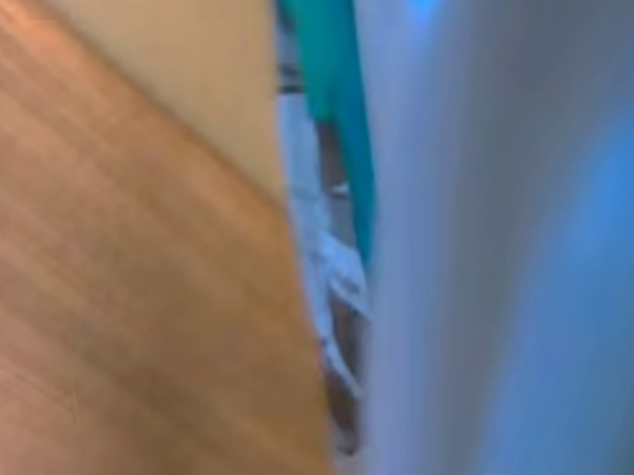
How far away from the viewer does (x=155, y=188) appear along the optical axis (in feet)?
1.202

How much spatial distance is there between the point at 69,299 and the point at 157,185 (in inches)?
2.61

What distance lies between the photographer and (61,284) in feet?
1.060

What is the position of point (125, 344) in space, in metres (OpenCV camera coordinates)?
(-0.072, 0.040, 0.341)

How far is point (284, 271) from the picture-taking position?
0.428 metres

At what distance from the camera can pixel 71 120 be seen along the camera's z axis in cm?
33.6

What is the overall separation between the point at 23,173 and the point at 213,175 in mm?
99

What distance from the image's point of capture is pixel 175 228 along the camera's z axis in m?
0.373

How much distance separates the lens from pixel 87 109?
1.124 feet

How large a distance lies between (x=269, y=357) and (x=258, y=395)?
1.9cm

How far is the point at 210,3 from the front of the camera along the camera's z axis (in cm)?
32.4

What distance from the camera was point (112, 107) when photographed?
354 millimetres

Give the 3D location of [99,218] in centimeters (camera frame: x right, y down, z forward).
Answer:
(-8.3, -0.8, 34.1)

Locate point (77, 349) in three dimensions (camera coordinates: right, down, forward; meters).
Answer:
(-0.085, 0.040, 0.324)

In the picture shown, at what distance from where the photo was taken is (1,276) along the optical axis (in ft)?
0.998
